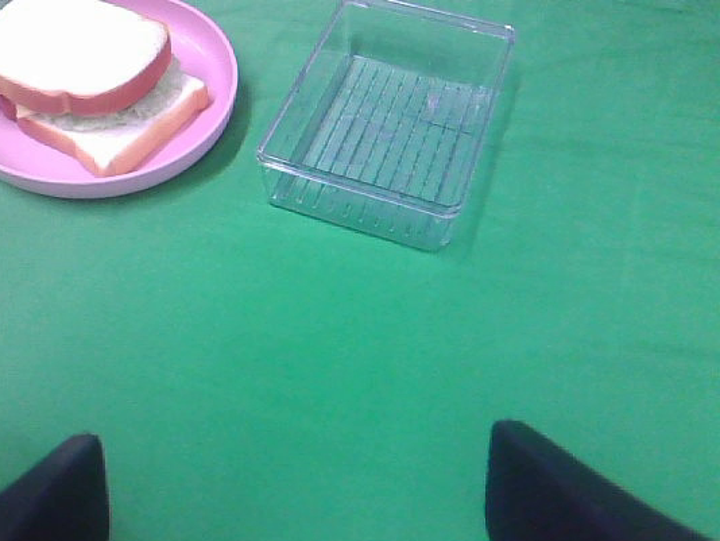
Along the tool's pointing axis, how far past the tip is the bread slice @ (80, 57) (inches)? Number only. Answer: 15.5
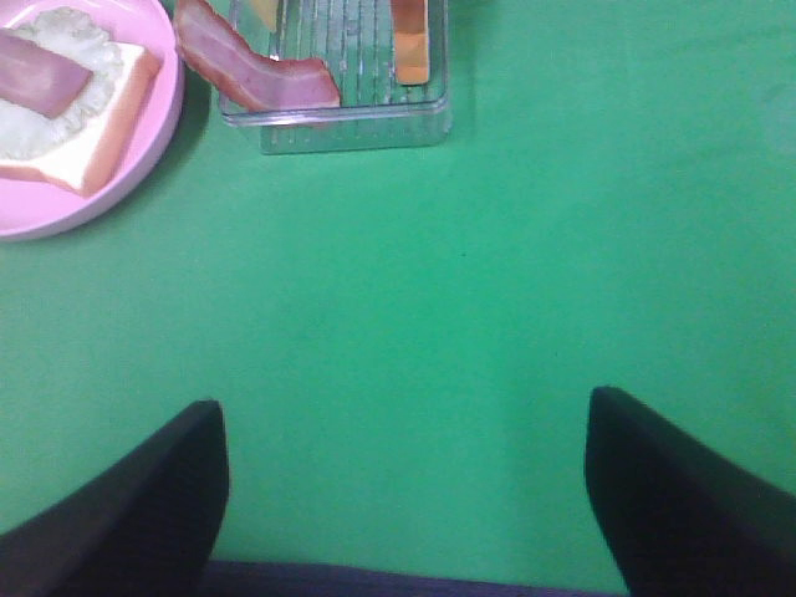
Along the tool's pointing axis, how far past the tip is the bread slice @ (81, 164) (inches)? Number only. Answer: 11.4
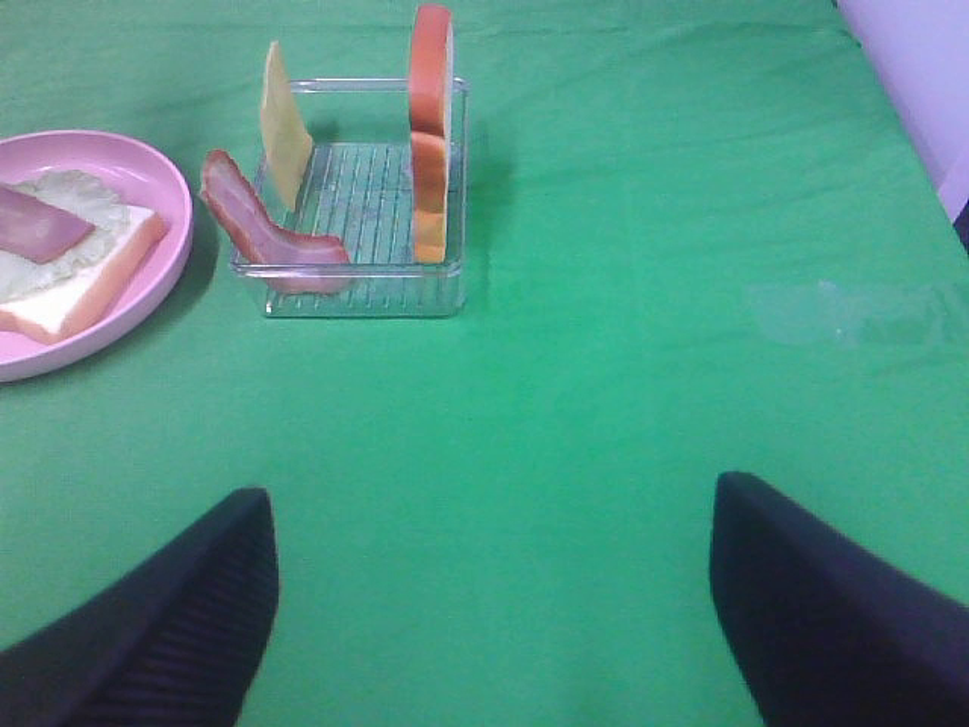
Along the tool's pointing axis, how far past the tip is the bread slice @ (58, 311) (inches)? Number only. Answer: 12.5
